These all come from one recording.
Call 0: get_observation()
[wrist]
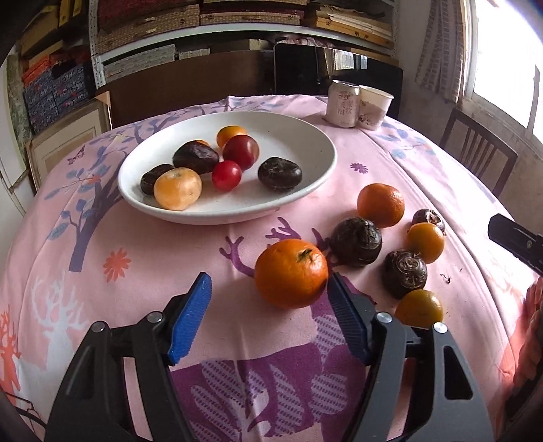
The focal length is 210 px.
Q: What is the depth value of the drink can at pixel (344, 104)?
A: Approximately 0.326 m
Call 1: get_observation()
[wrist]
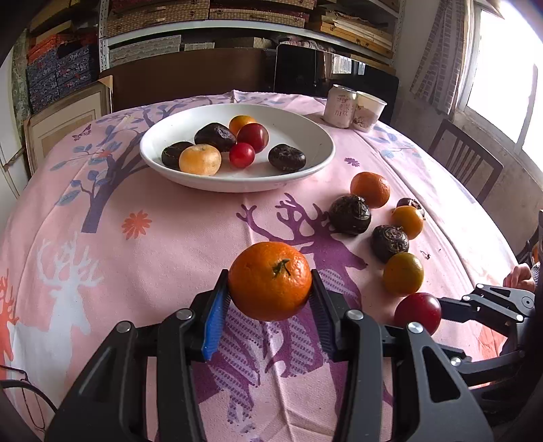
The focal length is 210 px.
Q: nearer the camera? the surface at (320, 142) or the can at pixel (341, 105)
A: The surface at (320, 142)
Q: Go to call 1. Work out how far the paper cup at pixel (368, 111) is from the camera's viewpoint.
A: Approximately 0.367 m
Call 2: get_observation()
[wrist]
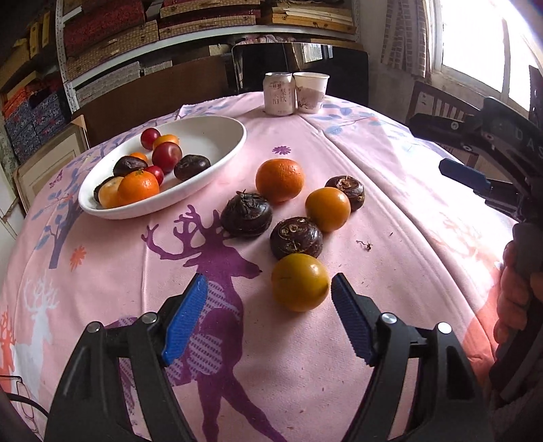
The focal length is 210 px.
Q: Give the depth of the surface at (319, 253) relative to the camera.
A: Approximately 0.152 m
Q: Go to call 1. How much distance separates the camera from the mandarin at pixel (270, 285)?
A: Approximately 0.093 m
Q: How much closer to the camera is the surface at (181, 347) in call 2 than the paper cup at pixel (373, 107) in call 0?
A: 0.256 m
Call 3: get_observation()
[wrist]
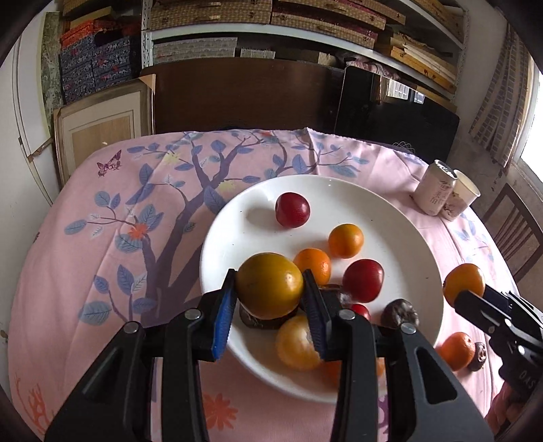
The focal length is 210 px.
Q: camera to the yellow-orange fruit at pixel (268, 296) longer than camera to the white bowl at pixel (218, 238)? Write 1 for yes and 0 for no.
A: 0
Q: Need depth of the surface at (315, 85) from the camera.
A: Approximately 0.811 m
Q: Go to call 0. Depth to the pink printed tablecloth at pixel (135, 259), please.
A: Approximately 0.152 m
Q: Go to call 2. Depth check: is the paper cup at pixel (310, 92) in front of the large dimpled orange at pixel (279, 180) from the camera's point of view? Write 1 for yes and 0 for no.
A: 0
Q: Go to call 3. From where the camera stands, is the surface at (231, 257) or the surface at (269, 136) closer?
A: The surface at (231, 257)
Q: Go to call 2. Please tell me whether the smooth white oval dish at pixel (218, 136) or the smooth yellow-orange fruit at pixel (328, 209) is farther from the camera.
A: The smooth white oval dish
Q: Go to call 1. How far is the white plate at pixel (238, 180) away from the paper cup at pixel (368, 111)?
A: Approximately 0.377 m
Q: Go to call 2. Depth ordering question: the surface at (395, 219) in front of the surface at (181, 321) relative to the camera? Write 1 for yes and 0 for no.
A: 0
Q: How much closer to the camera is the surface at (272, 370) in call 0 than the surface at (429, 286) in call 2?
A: 0.023 m
